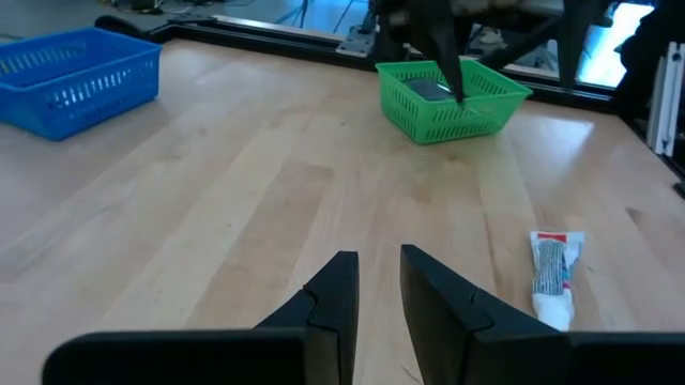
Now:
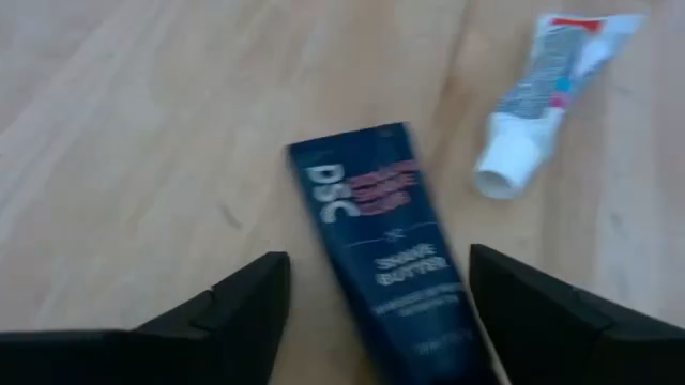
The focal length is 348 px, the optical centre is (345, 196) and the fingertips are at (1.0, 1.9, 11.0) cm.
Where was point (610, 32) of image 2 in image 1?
[573, 241]
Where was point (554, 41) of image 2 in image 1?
[546, 248]
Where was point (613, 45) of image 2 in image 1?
[579, 249]
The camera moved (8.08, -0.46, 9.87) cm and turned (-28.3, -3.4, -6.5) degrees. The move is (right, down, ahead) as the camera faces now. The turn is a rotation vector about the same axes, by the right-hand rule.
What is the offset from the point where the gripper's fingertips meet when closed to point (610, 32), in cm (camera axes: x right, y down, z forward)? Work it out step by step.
Match in image 1: (573, 241)
Lens distortion: small
Without the rotation = (573, 241) rotated by (28.3, 3.4, 6.5) degrees = (618, 92)
Disparity in y = 92 − 32 = 60 px
Pixels from centre = 92 − 196 = -104 px
Depth = (focal length × move down − pixels from centre × move ahead) / disparity = (348 × (-0.46) − (-104) × 9.87) / 60 = (-160.08 − (-1026.48)) / 60 = 866.4 / 60 = 14.4 cm
Right of the camera ≈ 11.1 cm
Down from the camera ≈ -7.0 cm
Offset = (right, down, depth) − fingertips = (11.1, -7.0, 14.4) − (1.0, 1.9, 11.0) = (10.1, -8.9, 3.4) cm
Between the fingers? no
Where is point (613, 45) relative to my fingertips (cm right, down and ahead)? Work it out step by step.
Match in image 1: (579, 249)
Lens distortion: small
Without the rotation = (579, 249) rotated by (28.3, 3.4, 6.5) degrees = (620, 101)
Disparity in y = 101 − 45 = 56 px
Pixels from centre = 101 − 196 = -95 px
Depth = (focal length × move down − pixels from centre × move ahead) / disparity = (348 × (-0.46) − (-95) × 9.87) / 56 = (-160.08 − (-937.65)) / 56 = 777.57 / 56 = 13.9 cm
Right of the camera ≈ 10.9 cm
Down from the camera ≈ -6.2 cm
Offset = (right, down, depth) − fingertips = (10.9, -6.2, 13.9) − (1.0, 1.9, 11.0) = (9.9, -8.1, 2.9) cm
Between the fingers? no
